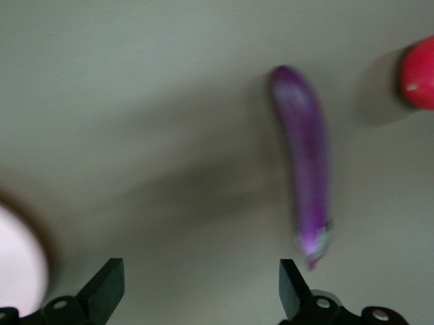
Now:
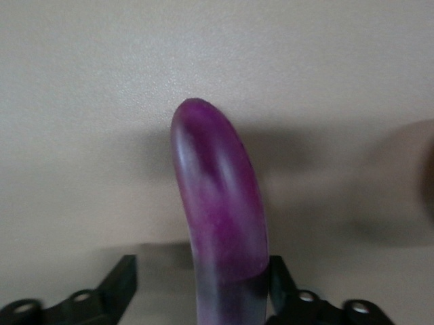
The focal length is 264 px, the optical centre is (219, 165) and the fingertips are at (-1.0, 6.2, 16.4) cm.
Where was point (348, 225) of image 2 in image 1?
[355, 111]
